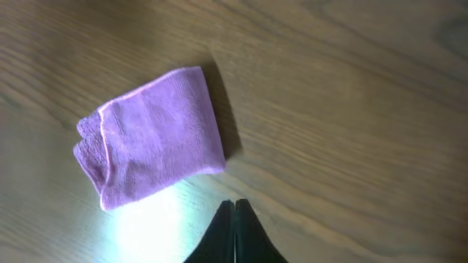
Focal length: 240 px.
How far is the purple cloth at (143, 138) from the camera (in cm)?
28.2
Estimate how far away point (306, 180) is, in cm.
27.1
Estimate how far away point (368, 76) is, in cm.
25.7
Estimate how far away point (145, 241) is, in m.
0.300
